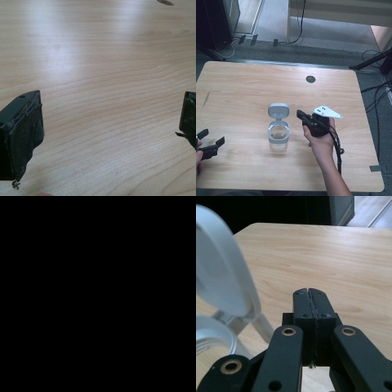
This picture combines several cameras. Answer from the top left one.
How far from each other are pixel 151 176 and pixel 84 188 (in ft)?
0.161

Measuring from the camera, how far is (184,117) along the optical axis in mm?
94

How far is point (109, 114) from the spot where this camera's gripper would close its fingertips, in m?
0.047

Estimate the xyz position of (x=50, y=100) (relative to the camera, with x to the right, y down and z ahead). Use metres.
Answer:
(-0.043, 0.003, 0.158)

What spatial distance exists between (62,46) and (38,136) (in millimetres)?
160

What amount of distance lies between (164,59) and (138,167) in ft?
0.575

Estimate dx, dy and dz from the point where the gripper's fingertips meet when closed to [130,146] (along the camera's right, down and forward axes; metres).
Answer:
(0.018, 0.031, 0.027)

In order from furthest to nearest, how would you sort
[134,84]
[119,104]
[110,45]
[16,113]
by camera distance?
1. [110,45]
2. [134,84]
3. [119,104]
4. [16,113]

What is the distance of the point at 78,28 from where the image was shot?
0.271 metres

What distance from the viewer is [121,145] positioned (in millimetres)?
140

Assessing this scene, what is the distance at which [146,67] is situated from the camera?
229mm

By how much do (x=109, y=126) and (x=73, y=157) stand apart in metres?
0.041

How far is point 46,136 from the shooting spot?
133mm

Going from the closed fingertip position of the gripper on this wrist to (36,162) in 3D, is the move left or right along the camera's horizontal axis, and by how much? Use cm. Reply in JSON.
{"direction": "left", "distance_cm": 4.8}

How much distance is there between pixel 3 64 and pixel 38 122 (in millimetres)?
122

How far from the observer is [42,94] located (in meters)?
0.162

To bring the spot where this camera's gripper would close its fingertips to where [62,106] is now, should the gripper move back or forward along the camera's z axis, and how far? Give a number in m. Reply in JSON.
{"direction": "forward", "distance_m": 0.043}

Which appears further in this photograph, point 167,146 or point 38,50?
point 38,50

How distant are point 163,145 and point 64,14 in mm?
260

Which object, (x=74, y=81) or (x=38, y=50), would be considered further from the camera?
(x=38, y=50)

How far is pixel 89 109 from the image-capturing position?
16.0cm

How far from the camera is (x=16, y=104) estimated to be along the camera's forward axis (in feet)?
0.260

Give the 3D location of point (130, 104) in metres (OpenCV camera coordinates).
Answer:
(0.032, 0.006, 0.175)

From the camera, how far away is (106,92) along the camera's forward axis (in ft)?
0.591

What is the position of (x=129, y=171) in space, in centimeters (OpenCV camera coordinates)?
(2.2, 5.2, 12.7)

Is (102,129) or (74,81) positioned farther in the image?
(74,81)

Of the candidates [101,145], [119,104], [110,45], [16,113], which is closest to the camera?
[16,113]
